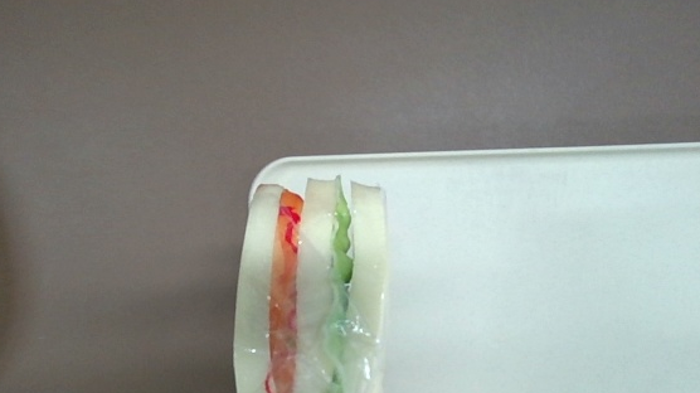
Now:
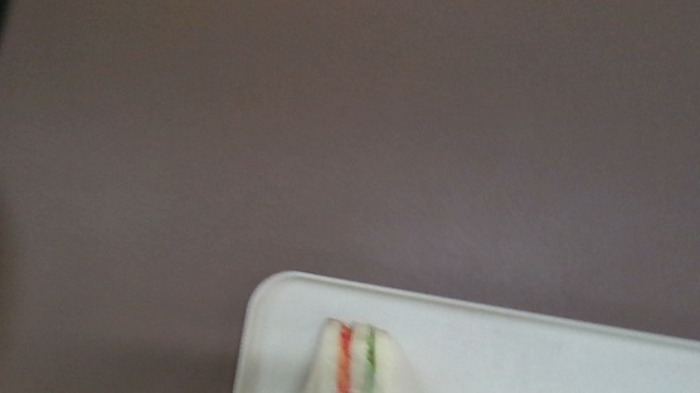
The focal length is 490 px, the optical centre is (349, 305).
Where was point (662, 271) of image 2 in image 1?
[664, 73]
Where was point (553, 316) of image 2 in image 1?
[553, 147]
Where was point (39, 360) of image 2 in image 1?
[69, 297]
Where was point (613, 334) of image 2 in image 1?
[617, 152]
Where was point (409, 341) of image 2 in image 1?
[412, 203]
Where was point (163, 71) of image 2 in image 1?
out of view
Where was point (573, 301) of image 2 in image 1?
[571, 127]
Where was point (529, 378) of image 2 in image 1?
[537, 215]
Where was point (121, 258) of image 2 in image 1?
[115, 183]
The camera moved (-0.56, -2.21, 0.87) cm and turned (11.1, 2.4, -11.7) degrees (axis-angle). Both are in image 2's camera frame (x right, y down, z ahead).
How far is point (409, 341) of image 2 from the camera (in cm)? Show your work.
Same point in image 1: (412, 203)
Lens distortion: small
Without the rotation = (412, 203) rotated by (-11.1, -2.4, 11.7) degrees = (400, 311)
Disparity in y = 311 - 341 = -30 px
Pixels from centre = 311 - 305 = 6 px
Depth = (focal length * move down - pixels from centre * move ahead) / disparity = (490 * (-2.21) - 6 * 0.87) / (-30) = (-1082.9 - 5.22) / (-30) = -1088.12 / (-30) = 36.3 cm
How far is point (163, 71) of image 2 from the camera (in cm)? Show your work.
Same point in image 1: out of view, so can't triangulate
Depth by eye ≈ 37.3 cm
